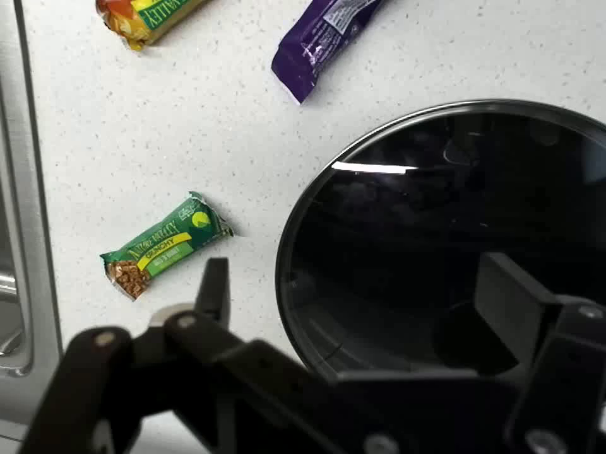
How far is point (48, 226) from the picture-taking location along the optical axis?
1.446 ft

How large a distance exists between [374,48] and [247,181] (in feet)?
0.482

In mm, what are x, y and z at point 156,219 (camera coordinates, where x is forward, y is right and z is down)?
(423, -138, -7)

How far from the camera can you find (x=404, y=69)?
348 mm

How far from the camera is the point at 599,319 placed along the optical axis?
11.5 centimetres

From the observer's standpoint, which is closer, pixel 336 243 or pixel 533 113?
pixel 533 113

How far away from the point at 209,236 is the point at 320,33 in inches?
7.48

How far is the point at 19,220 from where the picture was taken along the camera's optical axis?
0.443m

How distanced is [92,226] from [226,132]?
0.170 m

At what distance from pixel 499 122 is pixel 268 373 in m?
0.317

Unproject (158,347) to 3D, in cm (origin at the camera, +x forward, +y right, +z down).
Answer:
(11.0, -3.5, 2.9)

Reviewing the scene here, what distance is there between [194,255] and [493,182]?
0.873ft

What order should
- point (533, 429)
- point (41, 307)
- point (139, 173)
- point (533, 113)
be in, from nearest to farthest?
point (533, 429)
point (533, 113)
point (139, 173)
point (41, 307)

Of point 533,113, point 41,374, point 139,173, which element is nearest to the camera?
point 533,113

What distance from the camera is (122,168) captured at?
0.407 m

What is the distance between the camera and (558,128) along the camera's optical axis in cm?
33.8

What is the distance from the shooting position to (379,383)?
94 mm

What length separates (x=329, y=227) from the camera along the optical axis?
1.298 ft

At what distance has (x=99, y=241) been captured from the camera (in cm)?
44.1

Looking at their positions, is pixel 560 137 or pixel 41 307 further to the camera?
pixel 41 307

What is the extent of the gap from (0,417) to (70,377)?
633 mm

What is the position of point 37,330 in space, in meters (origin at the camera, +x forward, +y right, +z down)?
(0.497, -0.298, 0.117)

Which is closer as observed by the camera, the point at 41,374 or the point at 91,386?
the point at 91,386
